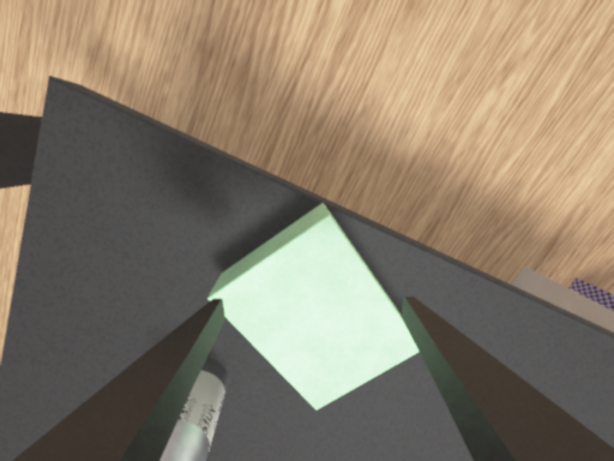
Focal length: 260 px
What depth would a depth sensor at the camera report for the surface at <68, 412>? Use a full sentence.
The surface at <68, 412> has a depth from the camera of 25.5 cm.

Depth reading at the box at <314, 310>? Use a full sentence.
The camera sees the box at <314, 310> at a depth of 18.8 cm.

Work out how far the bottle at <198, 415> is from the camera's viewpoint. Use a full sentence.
From the viewpoint of this photo, the bottle at <198, 415> is 19.5 cm away.

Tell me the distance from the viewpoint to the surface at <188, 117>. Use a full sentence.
Relative to the camera, the surface at <188, 117> sits at a depth of 80.1 cm.

